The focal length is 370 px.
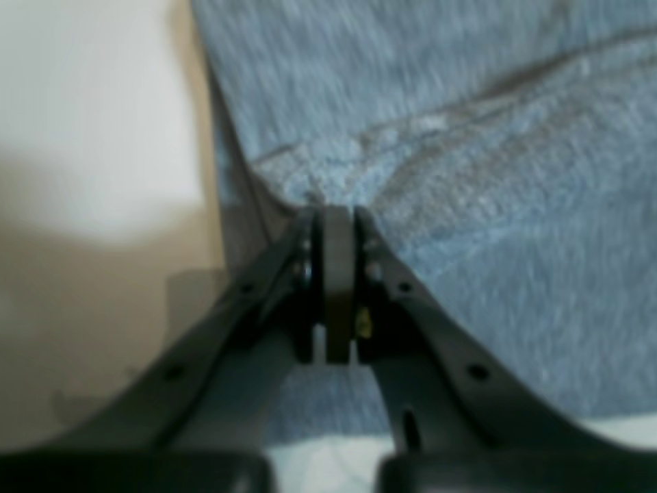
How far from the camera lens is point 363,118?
0.454ft

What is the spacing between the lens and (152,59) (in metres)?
0.14

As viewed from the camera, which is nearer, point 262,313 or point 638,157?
point 262,313

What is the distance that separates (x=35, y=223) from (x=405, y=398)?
0.552ft

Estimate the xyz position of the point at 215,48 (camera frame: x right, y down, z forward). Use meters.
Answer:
(-0.042, -0.074, 0.140)

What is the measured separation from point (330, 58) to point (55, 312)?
16.3cm

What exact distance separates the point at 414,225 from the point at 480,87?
2.35 inches

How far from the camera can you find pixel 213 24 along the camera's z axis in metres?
0.14

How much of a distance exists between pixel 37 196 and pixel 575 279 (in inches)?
8.69

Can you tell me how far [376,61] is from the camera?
0.456ft

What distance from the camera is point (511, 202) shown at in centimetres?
12.9

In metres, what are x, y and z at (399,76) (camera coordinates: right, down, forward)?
(0.026, -0.063, 0.137)

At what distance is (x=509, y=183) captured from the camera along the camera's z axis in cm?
12.9

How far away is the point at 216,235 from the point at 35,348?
0.10 m

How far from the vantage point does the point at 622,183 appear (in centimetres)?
13.5

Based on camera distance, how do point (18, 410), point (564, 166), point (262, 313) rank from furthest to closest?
point (18, 410), point (564, 166), point (262, 313)

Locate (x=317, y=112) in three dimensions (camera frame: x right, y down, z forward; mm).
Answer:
(-4, -49, 137)

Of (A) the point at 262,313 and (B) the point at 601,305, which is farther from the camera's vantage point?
(B) the point at 601,305

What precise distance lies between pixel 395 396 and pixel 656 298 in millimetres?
131

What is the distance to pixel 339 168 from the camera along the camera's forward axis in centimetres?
13.4

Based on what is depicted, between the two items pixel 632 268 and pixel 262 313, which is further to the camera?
pixel 632 268

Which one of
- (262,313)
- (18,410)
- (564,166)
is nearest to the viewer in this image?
(262,313)

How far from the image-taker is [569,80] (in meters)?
0.13
